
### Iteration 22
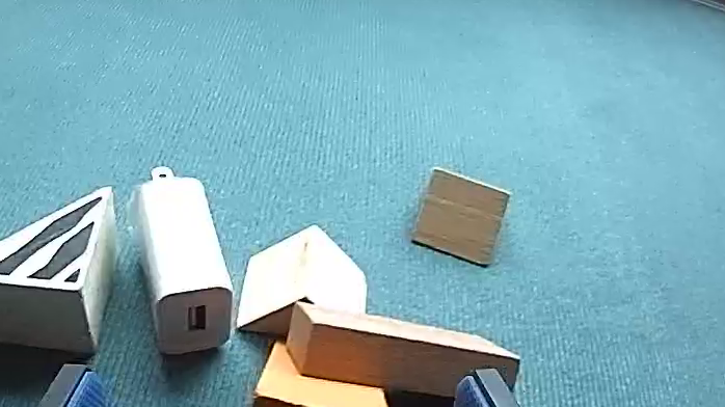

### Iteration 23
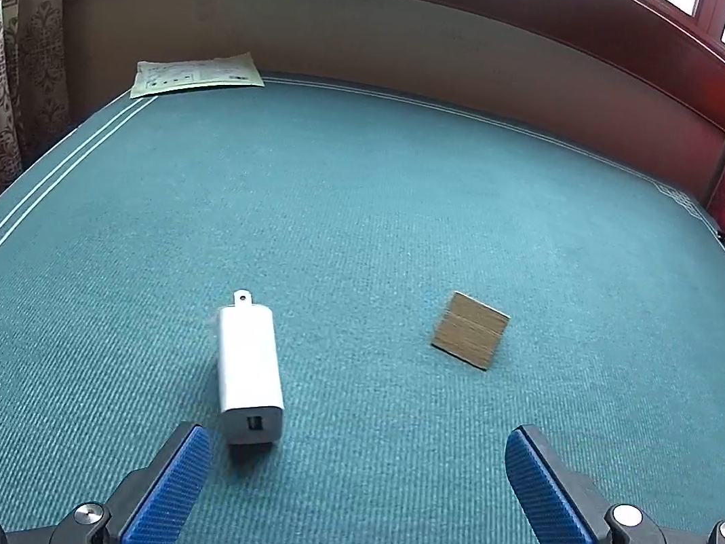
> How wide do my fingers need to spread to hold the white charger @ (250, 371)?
2.1 cm.
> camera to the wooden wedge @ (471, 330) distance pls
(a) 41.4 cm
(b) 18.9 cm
b
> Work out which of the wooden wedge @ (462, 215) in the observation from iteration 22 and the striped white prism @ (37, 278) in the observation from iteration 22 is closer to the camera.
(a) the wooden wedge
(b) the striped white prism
b
